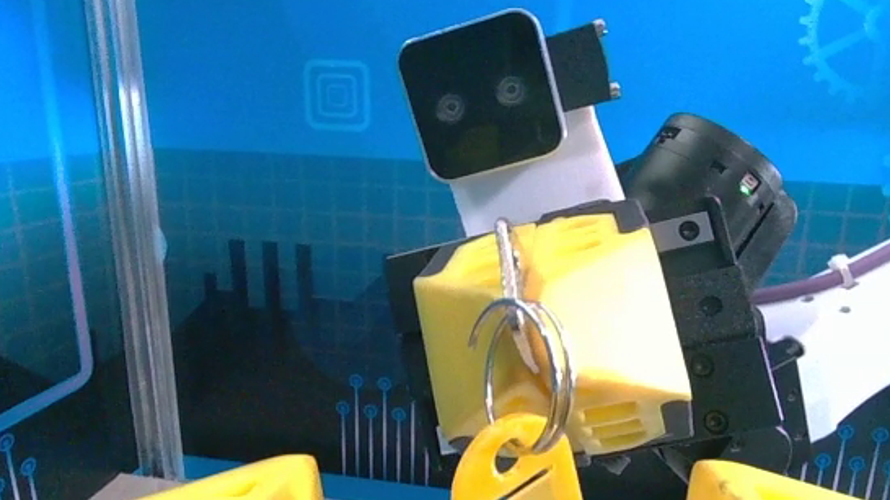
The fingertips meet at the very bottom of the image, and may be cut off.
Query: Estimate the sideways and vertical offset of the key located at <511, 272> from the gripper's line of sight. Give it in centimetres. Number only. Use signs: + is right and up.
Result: [0.1, 2.0]
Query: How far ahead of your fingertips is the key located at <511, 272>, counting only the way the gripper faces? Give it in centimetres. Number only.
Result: 3.2
